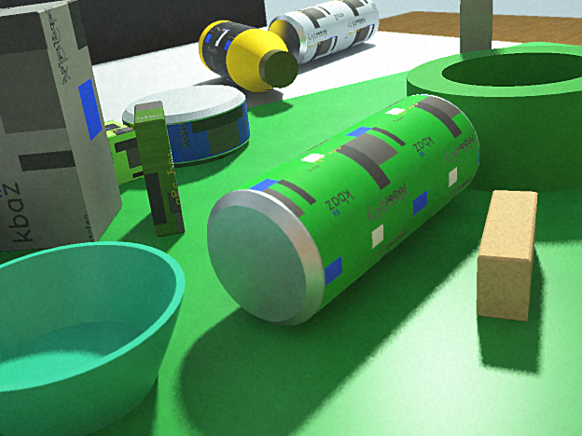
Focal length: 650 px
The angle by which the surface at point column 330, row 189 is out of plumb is 52°.
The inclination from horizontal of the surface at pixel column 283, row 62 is 90°.
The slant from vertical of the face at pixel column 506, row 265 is 2°.
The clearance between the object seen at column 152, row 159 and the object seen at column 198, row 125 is 5.8 centimeters.
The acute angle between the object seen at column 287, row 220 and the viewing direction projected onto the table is 40°.
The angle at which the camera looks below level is 24°.
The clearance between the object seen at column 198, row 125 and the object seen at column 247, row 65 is 6.4 centimeters.
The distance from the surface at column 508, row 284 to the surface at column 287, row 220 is 7.7 centimeters.
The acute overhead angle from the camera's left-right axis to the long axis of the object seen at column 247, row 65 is 67°.
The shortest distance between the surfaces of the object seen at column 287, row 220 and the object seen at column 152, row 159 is 6.0 centimeters.
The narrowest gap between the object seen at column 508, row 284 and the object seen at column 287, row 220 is 1.8 centimeters.
